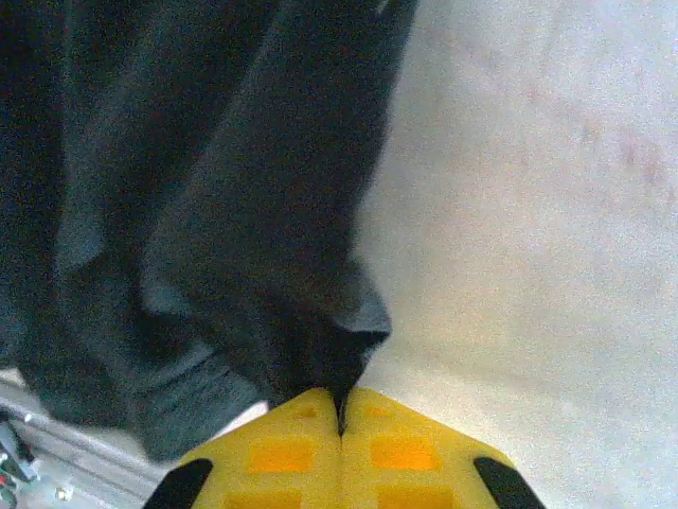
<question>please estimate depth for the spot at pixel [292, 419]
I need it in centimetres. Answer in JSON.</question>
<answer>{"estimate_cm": 7.6}</answer>
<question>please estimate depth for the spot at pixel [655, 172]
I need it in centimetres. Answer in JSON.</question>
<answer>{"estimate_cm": 6.2}</answer>
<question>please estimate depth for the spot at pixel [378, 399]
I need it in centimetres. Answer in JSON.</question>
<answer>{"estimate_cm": 8.5}</answer>
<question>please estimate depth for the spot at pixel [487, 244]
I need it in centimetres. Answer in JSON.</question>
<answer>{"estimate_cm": 7.8}</answer>
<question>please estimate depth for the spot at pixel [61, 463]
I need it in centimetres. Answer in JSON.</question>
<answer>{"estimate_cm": 26.9}</answer>
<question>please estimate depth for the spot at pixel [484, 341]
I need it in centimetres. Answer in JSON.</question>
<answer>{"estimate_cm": 8.9}</answer>
